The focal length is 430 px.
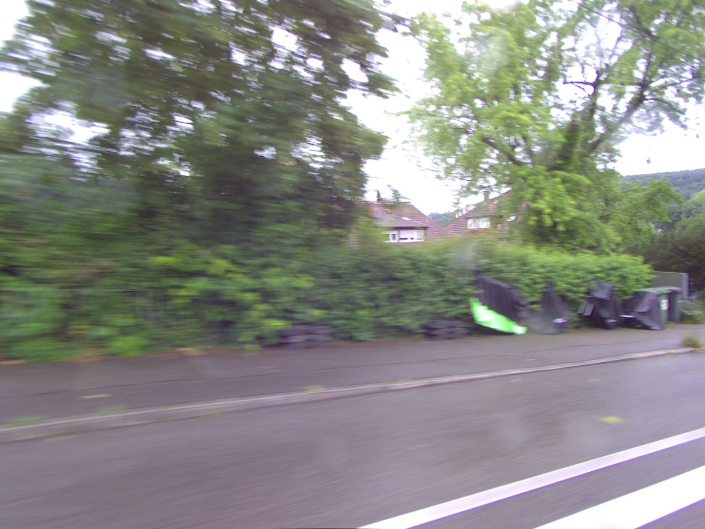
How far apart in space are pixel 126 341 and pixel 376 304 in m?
4.23

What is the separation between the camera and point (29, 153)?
6.28 meters

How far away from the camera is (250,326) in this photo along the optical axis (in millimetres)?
6728

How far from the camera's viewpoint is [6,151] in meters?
6.53

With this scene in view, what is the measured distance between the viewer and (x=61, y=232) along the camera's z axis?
565 cm

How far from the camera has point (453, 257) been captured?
8.85m

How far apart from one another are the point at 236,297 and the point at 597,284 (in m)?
8.72

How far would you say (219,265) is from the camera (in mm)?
6516

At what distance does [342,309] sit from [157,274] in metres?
3.08

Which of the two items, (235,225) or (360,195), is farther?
(360,195)

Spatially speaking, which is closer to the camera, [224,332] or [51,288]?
[51,288]

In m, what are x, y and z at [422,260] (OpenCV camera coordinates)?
(1.34, -0.08, 8.44)

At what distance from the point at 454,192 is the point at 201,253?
14.2 meters

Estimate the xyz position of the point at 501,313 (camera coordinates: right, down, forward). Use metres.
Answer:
(3.05, 0.96, 9.06)

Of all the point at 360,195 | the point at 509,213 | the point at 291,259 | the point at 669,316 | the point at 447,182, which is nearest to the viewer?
the point at 291,259

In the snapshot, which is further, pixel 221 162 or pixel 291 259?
pixel 291 259

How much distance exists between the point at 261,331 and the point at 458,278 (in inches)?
162

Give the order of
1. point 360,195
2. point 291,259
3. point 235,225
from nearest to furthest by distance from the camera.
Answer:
point 235,225, point 291,259, point 360,195

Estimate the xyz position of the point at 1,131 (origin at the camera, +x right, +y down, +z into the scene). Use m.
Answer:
(-4.80, -1.75, 5.71)

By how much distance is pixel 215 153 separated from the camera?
617 centimetres

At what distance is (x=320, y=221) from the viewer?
857cm

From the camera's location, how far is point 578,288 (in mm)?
10538

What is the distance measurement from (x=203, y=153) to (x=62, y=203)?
197cm
